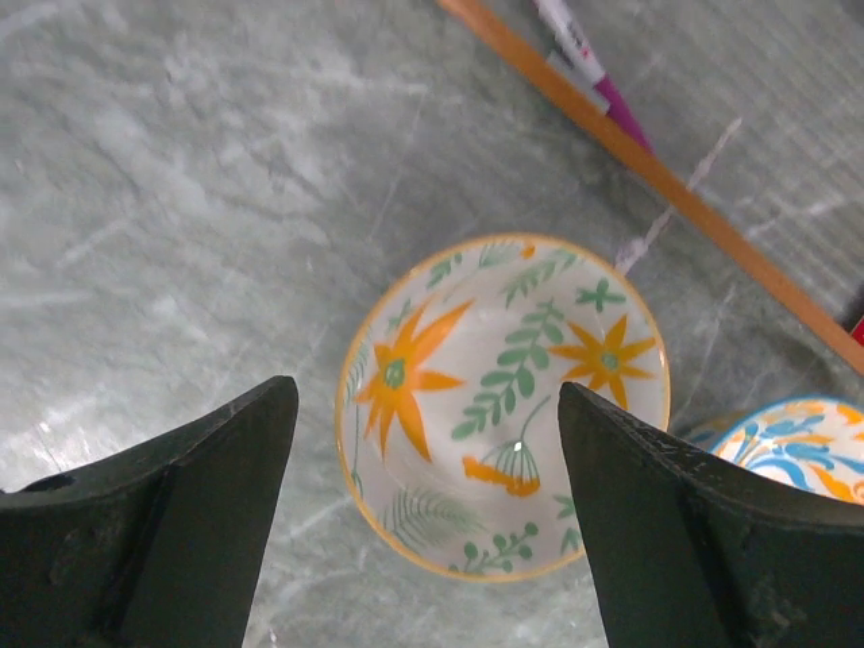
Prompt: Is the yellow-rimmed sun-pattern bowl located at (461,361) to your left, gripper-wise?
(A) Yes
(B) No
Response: B

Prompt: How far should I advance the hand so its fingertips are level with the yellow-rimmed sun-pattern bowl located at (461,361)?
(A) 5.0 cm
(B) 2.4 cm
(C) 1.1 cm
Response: A

